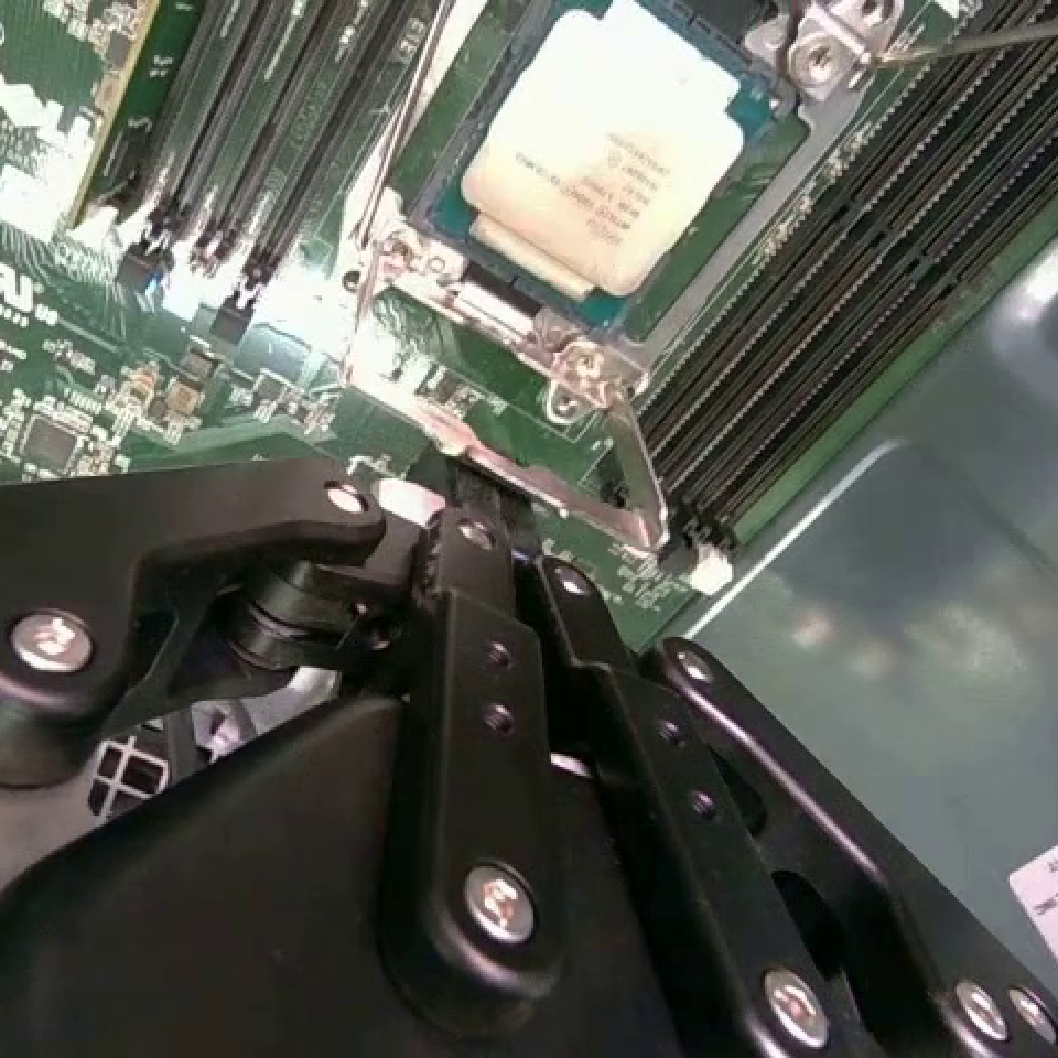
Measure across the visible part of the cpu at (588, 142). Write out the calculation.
True span ≈ 4.4 cm
Opposite edges: (512, 91), (697, 214)
Span in the image = sqrt((697 - 512)^2 + (214 - 91)^2) = 222 px
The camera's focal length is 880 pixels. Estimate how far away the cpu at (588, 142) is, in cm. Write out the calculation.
Distance from the camera = focal length * true span / span in the image = 880 * 4.4 / 222 = 17.4 cm
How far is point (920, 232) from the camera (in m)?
0.180
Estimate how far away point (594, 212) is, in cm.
17.3
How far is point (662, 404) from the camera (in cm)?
20.1
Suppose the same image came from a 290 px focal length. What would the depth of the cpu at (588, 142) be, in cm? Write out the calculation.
Distance from the camera = focal length * true span / span in the image = 290 * 4.4 / 222 = 5.7 cm
